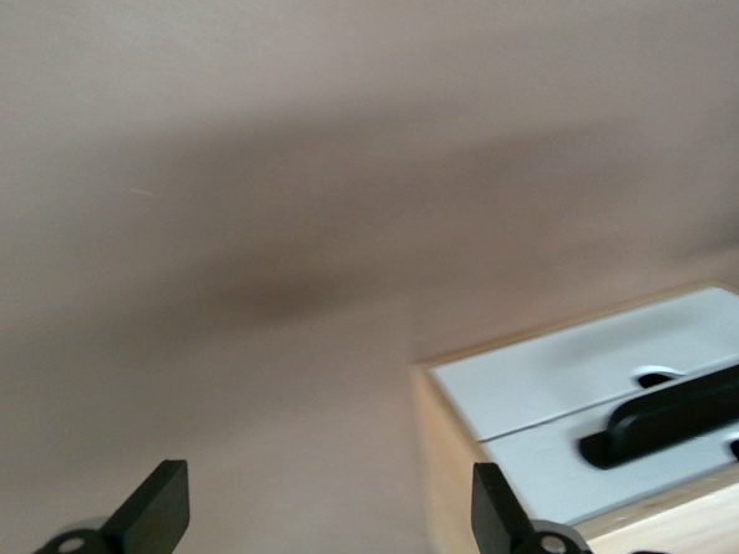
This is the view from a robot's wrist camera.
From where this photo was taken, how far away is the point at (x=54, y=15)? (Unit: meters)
0.278
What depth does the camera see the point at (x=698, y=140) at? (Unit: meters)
0.446
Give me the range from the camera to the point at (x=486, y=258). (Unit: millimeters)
428
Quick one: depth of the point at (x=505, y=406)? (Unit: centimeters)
38.6
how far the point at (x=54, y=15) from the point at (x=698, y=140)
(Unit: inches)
20.1
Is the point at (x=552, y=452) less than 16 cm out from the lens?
No
